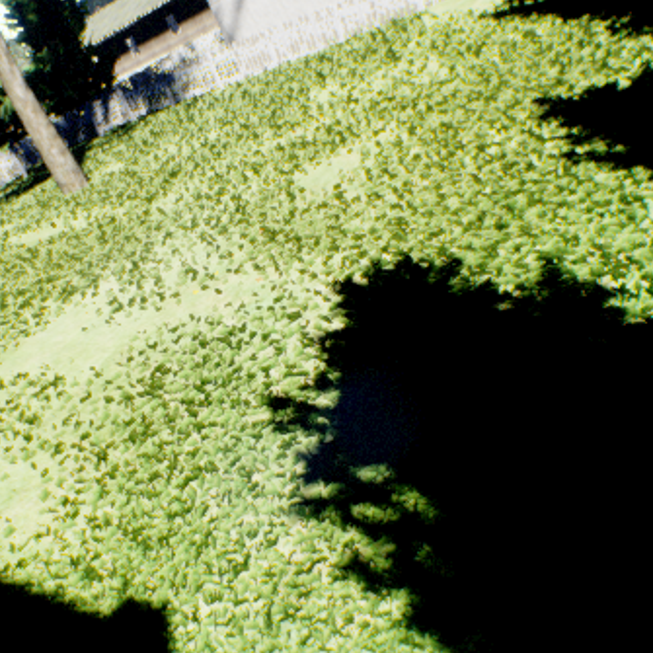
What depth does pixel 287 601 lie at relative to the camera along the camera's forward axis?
3909 mm

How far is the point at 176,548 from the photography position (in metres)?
4.42

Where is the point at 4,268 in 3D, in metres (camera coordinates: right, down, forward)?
(-6.85, -1.25, 12.36)

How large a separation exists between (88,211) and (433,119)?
25.5 feet

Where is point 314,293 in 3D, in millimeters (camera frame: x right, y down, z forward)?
(-176, -361, 7054)

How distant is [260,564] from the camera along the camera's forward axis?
4.16m

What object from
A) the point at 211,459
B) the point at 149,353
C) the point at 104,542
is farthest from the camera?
the point at 149,353

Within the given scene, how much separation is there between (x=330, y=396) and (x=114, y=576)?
2340 millimetres

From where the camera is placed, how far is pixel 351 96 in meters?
13.1

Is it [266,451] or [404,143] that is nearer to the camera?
[266,451]

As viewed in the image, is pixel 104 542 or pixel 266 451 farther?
pixel 266 451

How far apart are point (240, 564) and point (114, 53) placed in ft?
110

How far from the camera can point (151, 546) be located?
4.56 meters

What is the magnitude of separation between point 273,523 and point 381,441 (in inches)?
42.6

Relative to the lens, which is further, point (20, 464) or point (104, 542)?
point (20, 464)

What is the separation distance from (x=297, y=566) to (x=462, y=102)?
338 inches

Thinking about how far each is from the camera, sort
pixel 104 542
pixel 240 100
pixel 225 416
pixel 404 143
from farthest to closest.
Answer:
pixel 240 100, pixel 404 143, pixel 225 416, pixel 104 542

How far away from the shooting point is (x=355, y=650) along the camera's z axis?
3.63 metres

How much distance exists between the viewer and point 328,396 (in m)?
5.63

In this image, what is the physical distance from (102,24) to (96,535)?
60406mm

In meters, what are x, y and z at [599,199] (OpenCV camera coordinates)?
(2.75, -1.30, 7.10)

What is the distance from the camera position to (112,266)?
9.84 metres

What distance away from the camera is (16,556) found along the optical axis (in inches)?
188
